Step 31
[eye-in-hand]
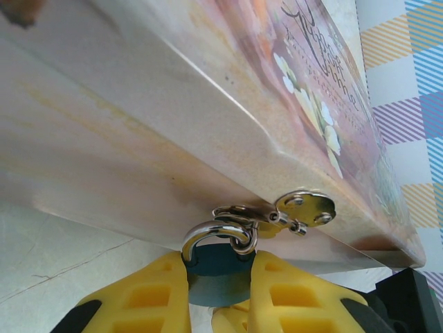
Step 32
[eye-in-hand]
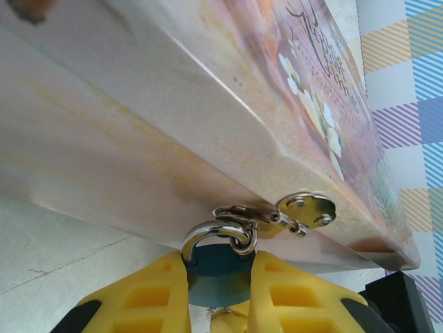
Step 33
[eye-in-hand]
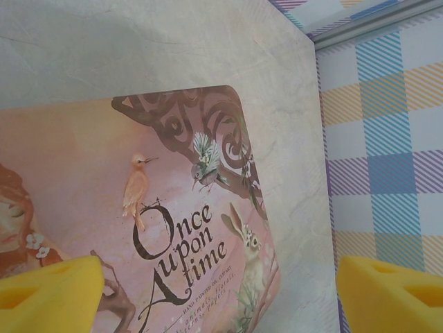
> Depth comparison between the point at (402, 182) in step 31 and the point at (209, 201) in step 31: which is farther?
the point at (402, 182) in step 31
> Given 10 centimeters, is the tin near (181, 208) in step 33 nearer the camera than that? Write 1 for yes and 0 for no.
0
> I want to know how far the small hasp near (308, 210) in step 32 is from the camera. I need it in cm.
7.0 centimeters
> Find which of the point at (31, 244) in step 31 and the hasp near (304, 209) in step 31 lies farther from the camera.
the point at (31, 244) in step 31
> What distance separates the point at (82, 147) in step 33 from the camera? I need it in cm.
11.4 centimeters
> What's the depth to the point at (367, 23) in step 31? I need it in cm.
60.7 centimeters
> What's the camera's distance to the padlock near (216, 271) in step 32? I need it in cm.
8.5 centimeters
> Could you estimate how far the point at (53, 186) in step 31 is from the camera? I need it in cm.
8.6 centimeters
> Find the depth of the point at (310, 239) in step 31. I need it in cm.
11.1 centimeters
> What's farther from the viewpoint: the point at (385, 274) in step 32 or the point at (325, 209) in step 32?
the point at (385, 274) in step 32
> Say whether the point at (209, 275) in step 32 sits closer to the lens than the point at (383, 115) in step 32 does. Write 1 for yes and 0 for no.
1
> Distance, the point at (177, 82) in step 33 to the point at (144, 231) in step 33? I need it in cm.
18.8 centimeters
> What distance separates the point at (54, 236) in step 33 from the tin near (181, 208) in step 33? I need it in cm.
6.7 centimeters
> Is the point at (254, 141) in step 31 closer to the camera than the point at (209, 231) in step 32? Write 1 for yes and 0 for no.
1
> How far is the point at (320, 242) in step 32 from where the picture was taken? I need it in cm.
11.4 centimeters
